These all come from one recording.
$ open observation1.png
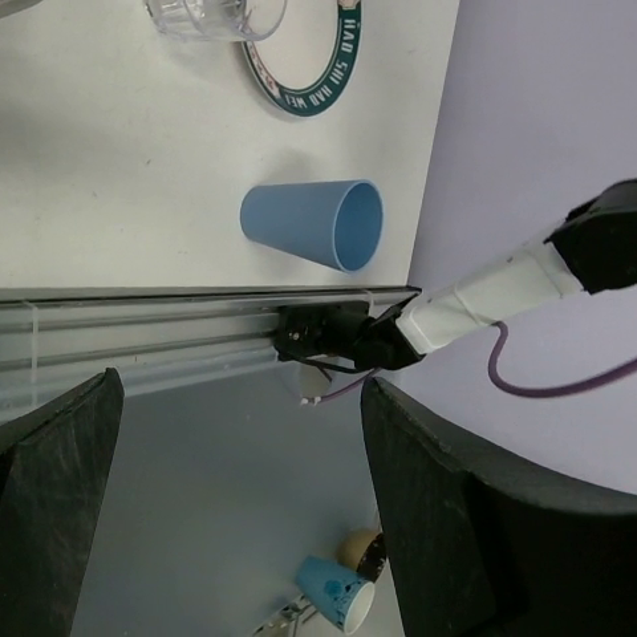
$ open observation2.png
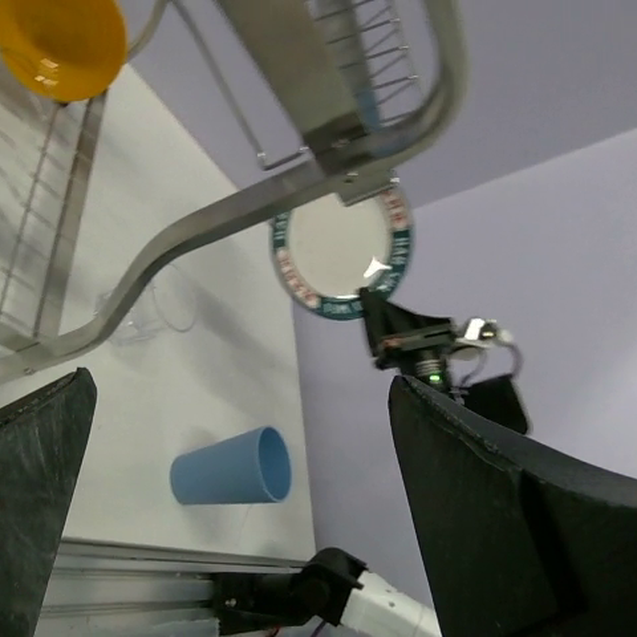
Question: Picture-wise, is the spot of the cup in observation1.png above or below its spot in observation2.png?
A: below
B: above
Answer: B

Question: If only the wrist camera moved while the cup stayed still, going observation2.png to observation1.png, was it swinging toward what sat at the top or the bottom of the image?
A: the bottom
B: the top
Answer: A

